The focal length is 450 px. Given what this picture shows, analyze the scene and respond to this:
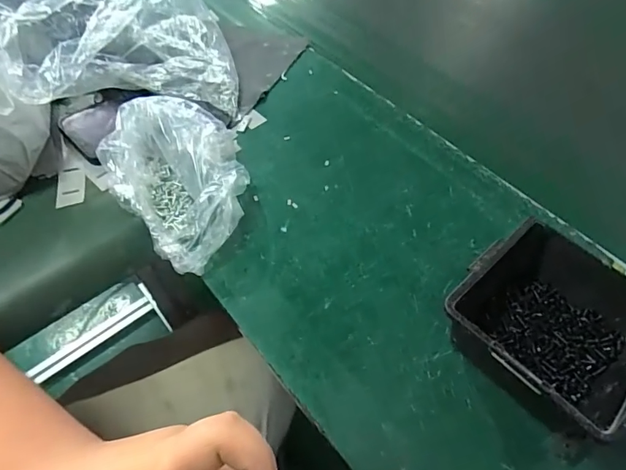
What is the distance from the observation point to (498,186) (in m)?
0.436

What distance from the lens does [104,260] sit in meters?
0.394

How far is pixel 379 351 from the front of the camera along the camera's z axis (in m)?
0.342

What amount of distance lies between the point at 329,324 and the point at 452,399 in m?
0.104

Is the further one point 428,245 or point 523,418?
point 428,245

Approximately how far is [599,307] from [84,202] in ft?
1.458

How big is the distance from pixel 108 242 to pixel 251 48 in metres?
0.312

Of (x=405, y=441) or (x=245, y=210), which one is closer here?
(x=405, y=441)

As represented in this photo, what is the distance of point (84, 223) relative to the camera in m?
0.409

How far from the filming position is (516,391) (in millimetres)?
317

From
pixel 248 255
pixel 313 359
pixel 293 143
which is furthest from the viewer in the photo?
pixel 293 143

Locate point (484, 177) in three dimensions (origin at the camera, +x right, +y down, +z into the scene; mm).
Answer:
(171, -58, 446)

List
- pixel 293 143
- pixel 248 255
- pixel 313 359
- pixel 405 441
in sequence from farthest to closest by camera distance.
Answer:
pixel 293 143, pixel 248 255, pixel 313 359, pixel 405 441

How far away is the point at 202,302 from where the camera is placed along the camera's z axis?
553 mm

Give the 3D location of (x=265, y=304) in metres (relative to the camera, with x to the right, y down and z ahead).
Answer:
(-0.039, 0.056, 0.363)

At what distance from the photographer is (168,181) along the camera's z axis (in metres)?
0.434

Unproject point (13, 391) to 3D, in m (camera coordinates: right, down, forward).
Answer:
(-0.180, 0.094, 0.270)

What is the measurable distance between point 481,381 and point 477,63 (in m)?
1.085

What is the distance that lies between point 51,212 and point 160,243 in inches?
4.51

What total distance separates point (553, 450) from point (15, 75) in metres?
0.515

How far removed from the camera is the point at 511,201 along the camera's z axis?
42.4cm

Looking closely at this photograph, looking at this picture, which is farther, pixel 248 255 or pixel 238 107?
pixel 238 107

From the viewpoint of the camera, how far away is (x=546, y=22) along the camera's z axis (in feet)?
3.409
